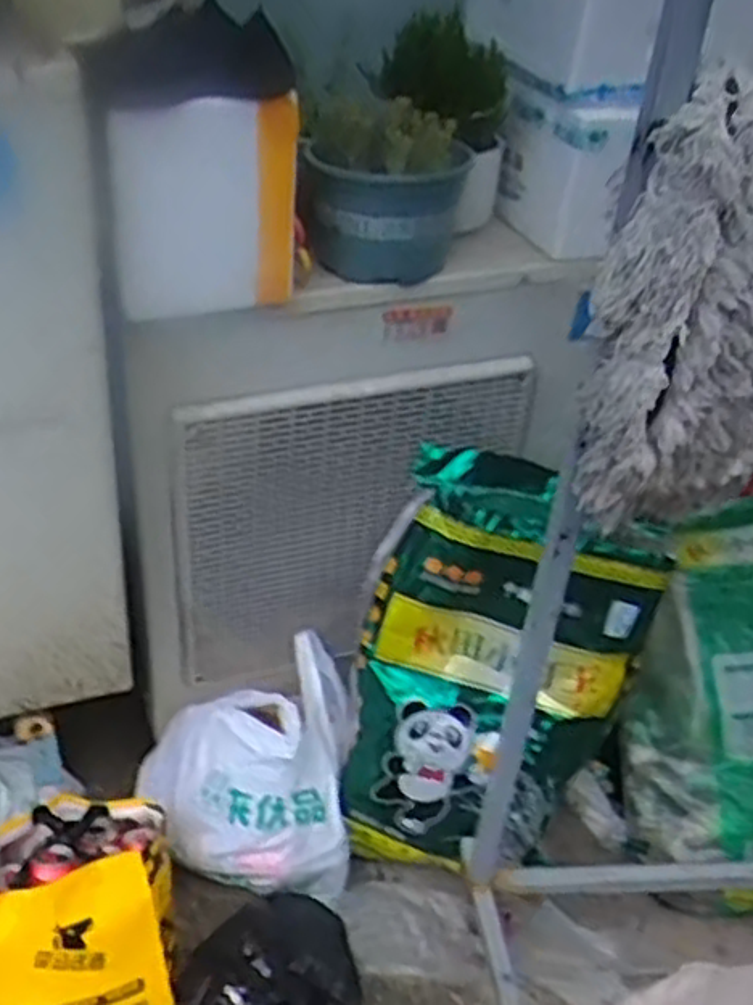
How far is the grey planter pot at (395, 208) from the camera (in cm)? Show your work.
Opposite edges: (297, 206), (458, 206)
Real size ≈ 21.1 cm
Apparent size = 458 - 297 = 161 px
Focal length ≈ 950 px
Depth = focal length * real size / apparent size = 950 * 21.1 / 161 = 124.5 cm
